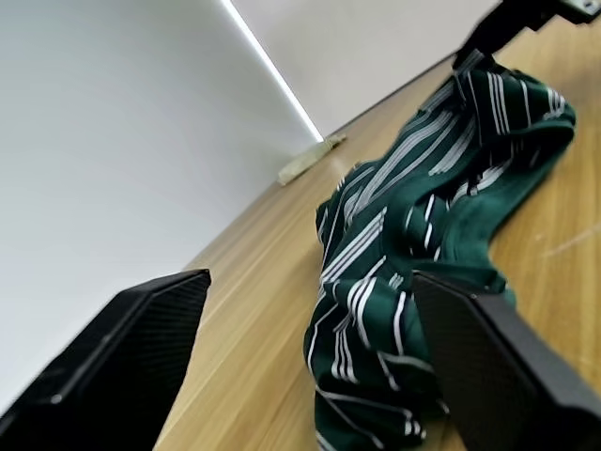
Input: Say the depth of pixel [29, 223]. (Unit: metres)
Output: About 0.532 m.
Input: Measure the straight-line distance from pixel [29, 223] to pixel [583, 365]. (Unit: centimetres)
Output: Just about 76.4 cm.
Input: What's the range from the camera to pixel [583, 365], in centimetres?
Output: Estimated at 11.6 cm.
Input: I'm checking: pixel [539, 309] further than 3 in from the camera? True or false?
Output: True.
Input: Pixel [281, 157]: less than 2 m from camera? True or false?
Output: True.
